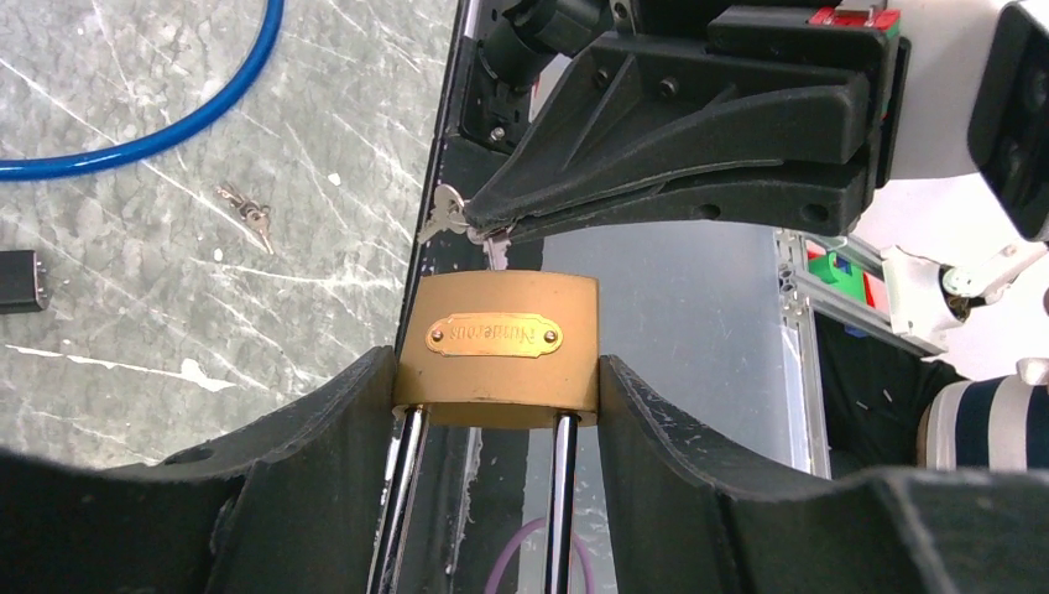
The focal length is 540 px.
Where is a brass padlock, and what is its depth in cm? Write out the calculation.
Pixel: (496, 371)
Edges: (403, 347), (597, 351)
Span in pixels = √((597 − 403)² + (351 − 347)²) = 194 px
Physical span ≈ 5.5 cm
Depth = focal length × physical span ÷ span in pixels = 540 × 5.5 ÷ 194 = 15.3 cm
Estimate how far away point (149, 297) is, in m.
0.335
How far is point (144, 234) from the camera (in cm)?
34.3
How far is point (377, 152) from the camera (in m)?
0.451
